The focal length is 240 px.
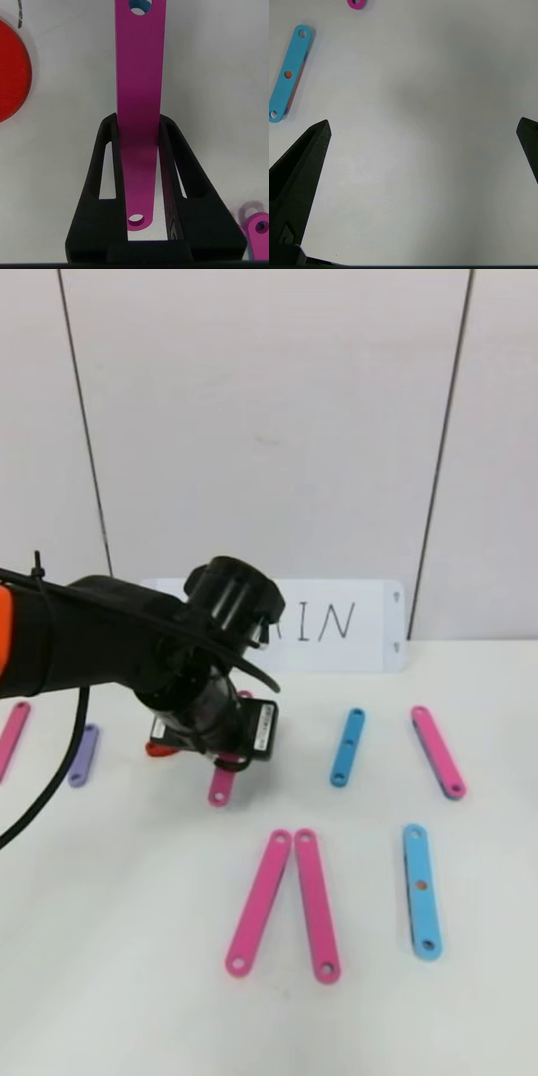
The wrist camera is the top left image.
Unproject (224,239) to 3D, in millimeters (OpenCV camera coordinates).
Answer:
(25, 29, 68)

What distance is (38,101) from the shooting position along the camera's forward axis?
149 mm

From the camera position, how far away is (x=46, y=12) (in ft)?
0.464

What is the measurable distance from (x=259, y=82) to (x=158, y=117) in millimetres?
88

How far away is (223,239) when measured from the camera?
0.068 meters

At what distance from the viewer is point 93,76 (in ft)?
0.491

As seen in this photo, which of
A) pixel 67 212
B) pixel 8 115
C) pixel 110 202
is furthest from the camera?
pixel 67 212

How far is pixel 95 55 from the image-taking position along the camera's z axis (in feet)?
0.486

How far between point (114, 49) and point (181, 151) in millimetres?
81

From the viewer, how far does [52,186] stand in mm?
158

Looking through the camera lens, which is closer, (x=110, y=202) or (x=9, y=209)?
(x=110, y=202)

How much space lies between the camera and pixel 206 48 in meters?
0.155

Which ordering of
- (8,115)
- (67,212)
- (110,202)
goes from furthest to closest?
1. (67,212)
2. (8,115)
3. (110,202)

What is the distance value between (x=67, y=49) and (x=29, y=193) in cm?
9.7

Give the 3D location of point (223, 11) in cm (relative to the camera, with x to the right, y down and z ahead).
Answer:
(5.5, -7.7, 15.2)

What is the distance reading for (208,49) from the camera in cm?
15.5

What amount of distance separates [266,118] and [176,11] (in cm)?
9.2

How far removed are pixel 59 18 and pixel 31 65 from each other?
0.109 ft

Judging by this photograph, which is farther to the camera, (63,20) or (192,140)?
(192,140)

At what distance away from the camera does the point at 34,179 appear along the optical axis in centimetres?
15.6

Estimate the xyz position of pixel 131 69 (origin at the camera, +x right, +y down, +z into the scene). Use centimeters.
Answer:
(-0.1, -2.8, 10.6)

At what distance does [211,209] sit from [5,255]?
15.6 centimetres

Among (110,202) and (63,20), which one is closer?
(110,202)
